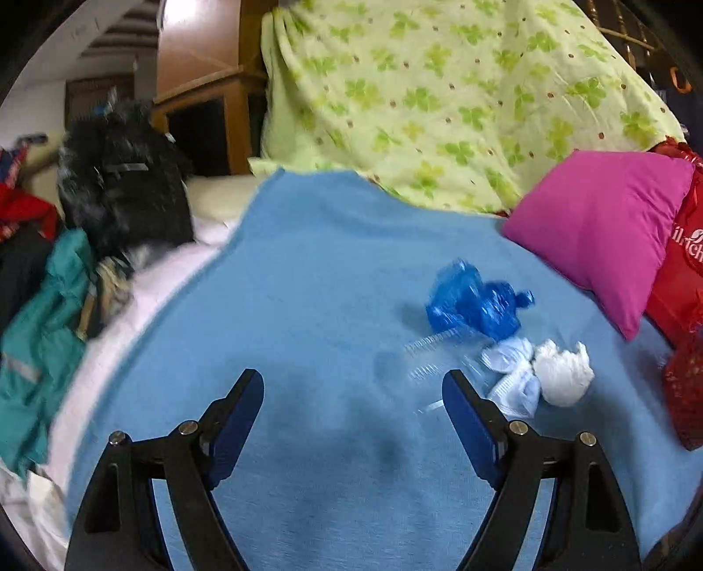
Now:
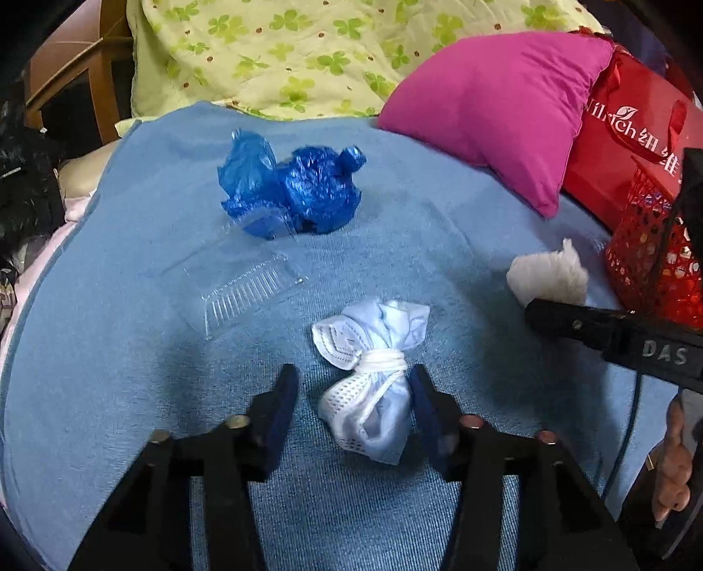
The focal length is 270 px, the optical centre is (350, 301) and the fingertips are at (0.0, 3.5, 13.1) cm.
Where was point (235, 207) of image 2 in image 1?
[435, 313]
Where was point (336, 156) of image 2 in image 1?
[515, 294]
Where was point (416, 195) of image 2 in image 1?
[546, 318]
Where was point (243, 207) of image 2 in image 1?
[442, 315]
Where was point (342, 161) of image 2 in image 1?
[518, 299]
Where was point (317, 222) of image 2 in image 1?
[493, 340]
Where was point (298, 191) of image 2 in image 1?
[490, 317]
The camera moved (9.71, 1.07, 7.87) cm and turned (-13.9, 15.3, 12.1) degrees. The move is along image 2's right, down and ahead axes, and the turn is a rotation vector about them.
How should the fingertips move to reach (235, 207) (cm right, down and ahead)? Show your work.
In image 1: (435, 313)
Lens distortion: too large to triangulate
Depth by eye ≈ 17.7 cm
Right of the camera ≈ -8.5 cm
Down from the camera ≈ -6.9 cm
From the fingertips = (right, down, depth) - fingertips = (-8.5, -6.9, 17.7) - (0.0, 3.5, 13.1) = (-8.5, -10.4, 4.6) cm
Between the fingers? no
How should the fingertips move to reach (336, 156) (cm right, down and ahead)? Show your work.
In image 1: (515, 294)
Lens distortion: too large to triangulate
Depth by eye ≈ 17.6 cm
Right of the camera ≈ -1.0 cm
Down from the camera ≈ -10.6 cm
From the fingertips = (right, down, depth) - fingertips = (-1.0, -10.6, 17.6) - (0.0, 3.5, 13.1) = (-1.0, -14.1, 4.5) cm
Between the fingers? no
